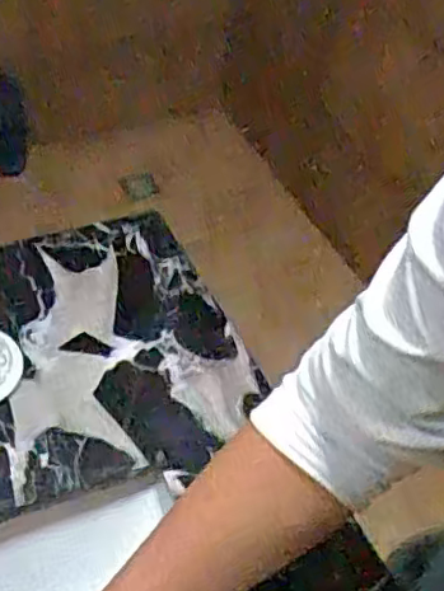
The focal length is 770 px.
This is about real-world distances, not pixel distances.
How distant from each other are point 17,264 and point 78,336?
0.320ft

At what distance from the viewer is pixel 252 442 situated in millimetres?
429

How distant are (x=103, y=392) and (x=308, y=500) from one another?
0.234 m

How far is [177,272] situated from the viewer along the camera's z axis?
0.698 metres

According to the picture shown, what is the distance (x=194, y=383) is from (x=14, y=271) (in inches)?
7.51

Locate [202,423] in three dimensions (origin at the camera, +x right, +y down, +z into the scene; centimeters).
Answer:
(-1.5, 9.9, 58.8)

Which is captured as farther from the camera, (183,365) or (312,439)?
(183,365)

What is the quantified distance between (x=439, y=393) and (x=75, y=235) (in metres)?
0.443

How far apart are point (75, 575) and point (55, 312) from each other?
0.709 feet

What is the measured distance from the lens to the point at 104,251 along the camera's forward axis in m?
0.710

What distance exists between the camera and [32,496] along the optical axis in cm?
53.2

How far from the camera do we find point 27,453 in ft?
1.802

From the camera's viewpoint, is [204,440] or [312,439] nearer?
[312,439]

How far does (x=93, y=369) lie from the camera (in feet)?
2.012

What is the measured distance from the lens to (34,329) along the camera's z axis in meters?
0.632

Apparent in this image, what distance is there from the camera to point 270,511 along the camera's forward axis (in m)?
0.414

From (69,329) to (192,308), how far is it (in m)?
0.109

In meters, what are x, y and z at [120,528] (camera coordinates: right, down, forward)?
(-0.079, 0.181, 0.586)

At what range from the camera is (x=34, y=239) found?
2.310 ft

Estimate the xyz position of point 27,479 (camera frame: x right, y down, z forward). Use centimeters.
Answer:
(-14.0, 13.3, 53.7)
